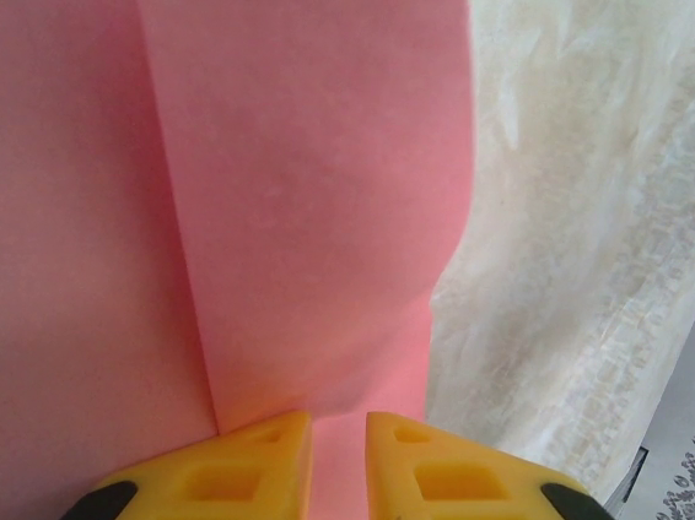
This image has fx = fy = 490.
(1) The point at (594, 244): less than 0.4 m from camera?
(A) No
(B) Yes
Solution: B
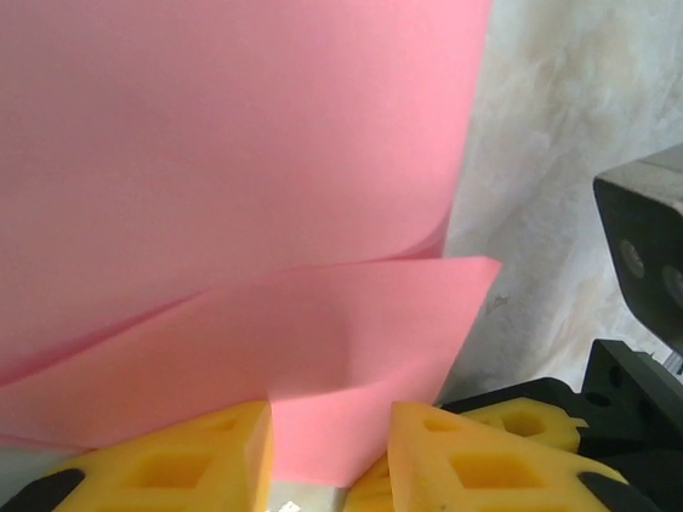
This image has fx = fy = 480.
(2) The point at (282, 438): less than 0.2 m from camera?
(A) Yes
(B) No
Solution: A
